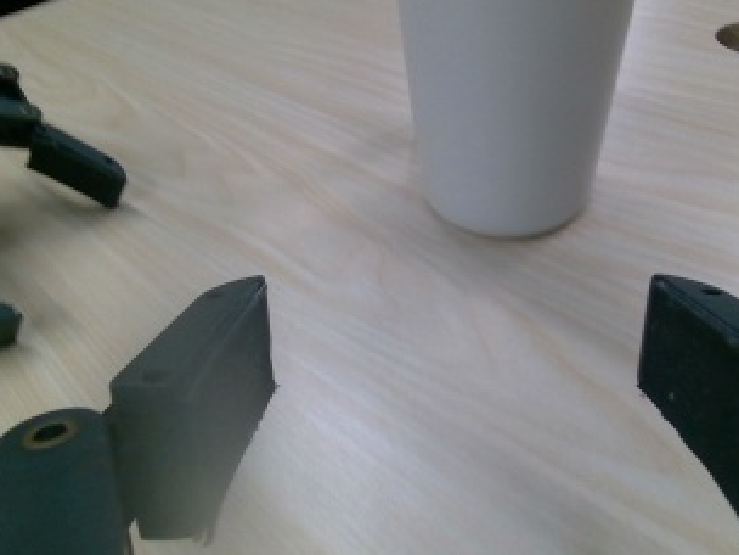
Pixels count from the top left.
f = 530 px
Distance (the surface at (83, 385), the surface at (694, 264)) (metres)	0.216
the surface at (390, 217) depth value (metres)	0.222
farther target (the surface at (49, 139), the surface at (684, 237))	surface at (49, 139)
